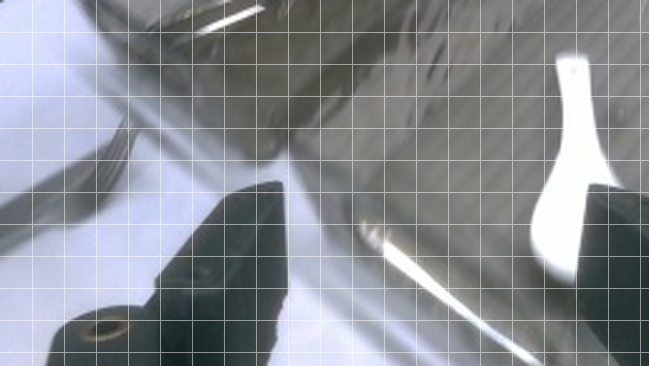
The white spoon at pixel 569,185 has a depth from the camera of 217 millimeters.
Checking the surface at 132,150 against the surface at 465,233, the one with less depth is the surface at 465,233.
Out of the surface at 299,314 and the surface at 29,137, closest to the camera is the surface at 299,314.
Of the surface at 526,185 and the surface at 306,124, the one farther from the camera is the surface at 306,124.
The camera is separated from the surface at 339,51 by 272 millimeters.
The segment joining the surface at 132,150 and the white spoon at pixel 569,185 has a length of 225 millimeters.
